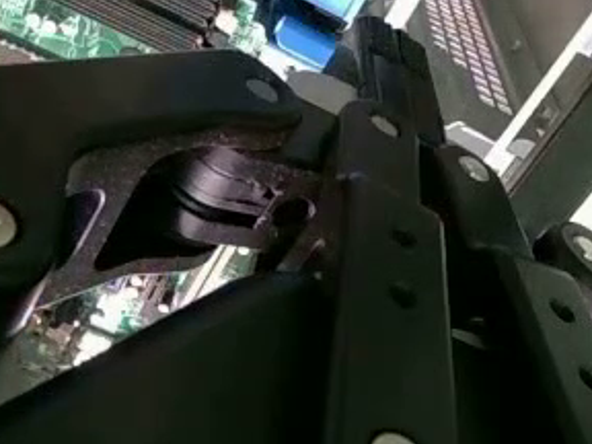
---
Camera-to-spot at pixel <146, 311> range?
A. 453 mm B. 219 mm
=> A.
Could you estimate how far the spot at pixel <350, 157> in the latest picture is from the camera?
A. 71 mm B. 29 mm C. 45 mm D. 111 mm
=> D.
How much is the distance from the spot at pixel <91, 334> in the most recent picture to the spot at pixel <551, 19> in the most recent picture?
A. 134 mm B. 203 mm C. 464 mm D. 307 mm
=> D.
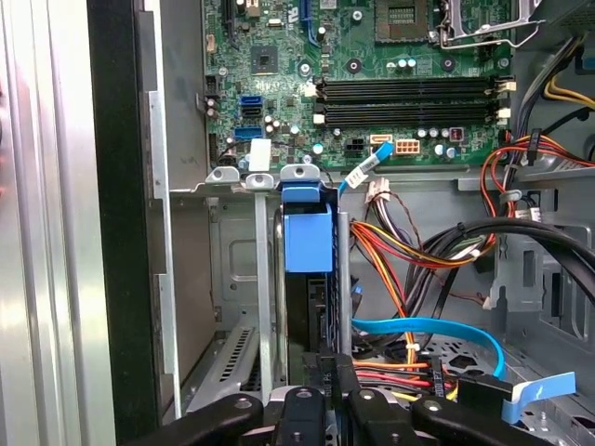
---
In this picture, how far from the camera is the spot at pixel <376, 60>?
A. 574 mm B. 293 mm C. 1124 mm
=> B.
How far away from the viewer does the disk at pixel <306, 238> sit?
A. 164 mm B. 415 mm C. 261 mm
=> A.
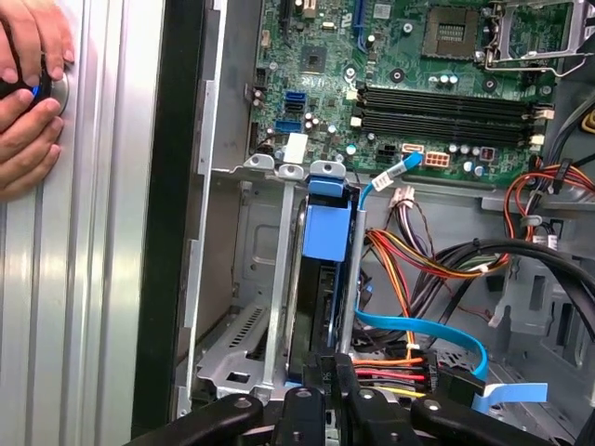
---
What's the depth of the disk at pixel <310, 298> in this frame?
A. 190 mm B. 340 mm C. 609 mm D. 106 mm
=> A.
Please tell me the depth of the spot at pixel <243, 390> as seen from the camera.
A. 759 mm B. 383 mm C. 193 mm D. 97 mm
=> C.
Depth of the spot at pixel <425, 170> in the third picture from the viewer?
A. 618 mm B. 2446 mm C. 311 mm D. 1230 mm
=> C.
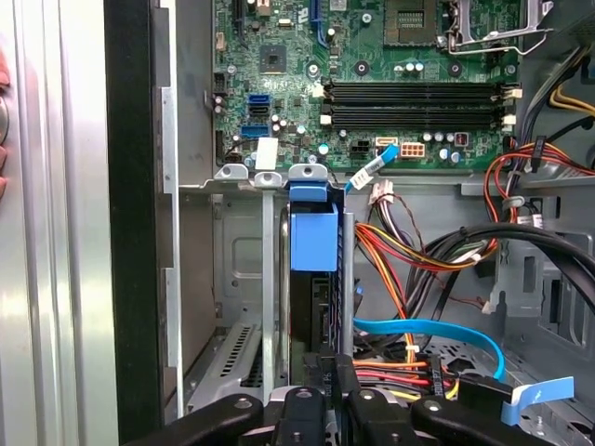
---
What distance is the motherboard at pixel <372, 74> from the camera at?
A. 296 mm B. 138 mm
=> A.
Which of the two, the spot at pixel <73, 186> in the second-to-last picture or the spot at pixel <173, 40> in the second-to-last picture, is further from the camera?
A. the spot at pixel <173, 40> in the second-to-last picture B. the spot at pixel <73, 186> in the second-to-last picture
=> B.
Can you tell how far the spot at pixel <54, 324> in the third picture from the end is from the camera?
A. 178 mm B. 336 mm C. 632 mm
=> B.
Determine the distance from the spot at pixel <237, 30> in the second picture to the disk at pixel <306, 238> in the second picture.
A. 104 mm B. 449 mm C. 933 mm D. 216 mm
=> D.
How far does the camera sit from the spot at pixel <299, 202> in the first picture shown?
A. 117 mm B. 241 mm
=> A.
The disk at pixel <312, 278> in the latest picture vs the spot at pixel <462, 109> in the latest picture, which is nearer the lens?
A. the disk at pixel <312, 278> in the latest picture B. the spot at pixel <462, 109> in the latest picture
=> A.
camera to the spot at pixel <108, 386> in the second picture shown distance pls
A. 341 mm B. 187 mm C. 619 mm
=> A.
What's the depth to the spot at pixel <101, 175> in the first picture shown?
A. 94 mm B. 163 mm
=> A.
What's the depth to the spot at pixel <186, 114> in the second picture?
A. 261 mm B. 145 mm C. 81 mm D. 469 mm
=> A.
